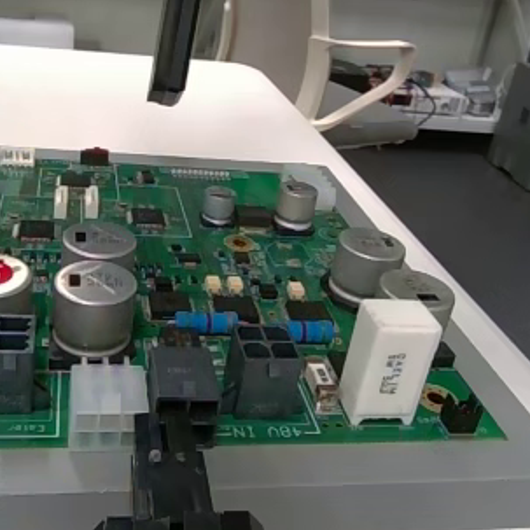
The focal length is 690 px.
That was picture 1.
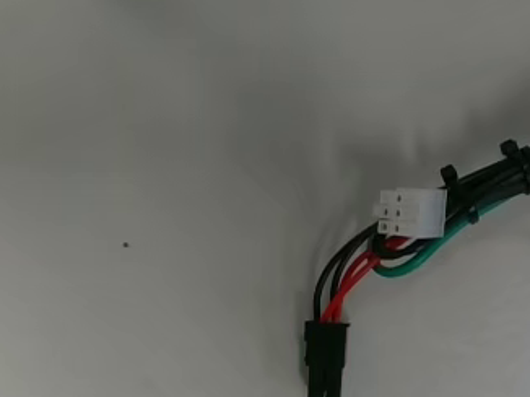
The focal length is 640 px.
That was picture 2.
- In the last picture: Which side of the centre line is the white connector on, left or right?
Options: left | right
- right
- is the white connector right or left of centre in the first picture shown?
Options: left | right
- left
